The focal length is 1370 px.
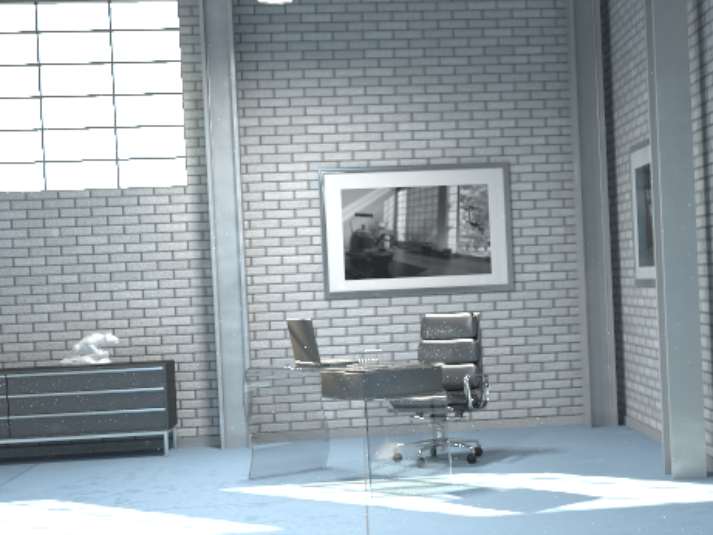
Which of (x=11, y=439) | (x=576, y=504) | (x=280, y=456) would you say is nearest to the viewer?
(x=576, y=504)

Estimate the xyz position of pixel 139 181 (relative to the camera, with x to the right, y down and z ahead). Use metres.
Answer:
(-1.67, -0.67, 11.03)

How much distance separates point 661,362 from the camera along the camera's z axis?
25.9ft

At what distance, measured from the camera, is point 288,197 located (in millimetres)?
10826

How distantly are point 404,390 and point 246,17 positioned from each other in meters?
4.10

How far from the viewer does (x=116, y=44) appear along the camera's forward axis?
11.0 meters

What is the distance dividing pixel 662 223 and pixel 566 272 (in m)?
3.14

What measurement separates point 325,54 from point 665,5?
12.2 feet

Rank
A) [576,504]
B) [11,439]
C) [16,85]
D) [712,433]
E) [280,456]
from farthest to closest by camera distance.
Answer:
[16,85], [11,439], [280,456], [712,433], [576,504]

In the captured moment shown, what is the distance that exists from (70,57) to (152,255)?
65.9 inches

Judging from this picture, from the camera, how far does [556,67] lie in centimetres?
1083

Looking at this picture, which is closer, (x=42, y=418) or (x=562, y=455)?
(x=562, y=455)

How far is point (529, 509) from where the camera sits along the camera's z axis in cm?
701

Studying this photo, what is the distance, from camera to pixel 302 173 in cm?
1083

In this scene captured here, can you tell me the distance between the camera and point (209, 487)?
8529mm

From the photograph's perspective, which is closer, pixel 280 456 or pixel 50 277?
pixel 280 456

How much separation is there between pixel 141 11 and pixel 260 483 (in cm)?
426

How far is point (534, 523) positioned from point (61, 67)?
6.09 m

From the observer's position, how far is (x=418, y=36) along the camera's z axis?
1083 centimetres

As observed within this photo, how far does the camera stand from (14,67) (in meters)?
11.0

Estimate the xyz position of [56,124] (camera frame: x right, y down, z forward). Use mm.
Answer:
(-2294, -1101, 11030)

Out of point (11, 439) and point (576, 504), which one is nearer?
point (576, 504)

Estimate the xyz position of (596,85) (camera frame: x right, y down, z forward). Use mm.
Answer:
(1868, -1422, 10610)
